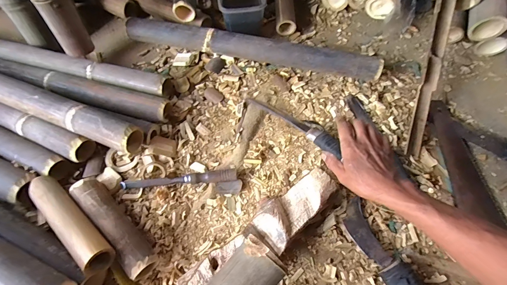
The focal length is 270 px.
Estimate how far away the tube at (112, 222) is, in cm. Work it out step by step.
Edge pixels: (82, 179), (147, 271)
Physical size ≈ 21.8 cm
Size in pixels = √((147 - 82)² + (271 - 179)²) = 113 px
Distance = focal length × physical size / size in pixels = 270 × 21.8 / 113 = 52.1 cm
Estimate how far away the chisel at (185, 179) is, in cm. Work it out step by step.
Edge pixels: (121, 187), (237, 174)
Physical size ≈ 24.6 cm
Size in pixels = √((237 - 121)² + (187 - 174)²) = 117 px
Distance = focal length × physical size / size in pixels = 270 × 24.6 / 117 = 56.8 cm
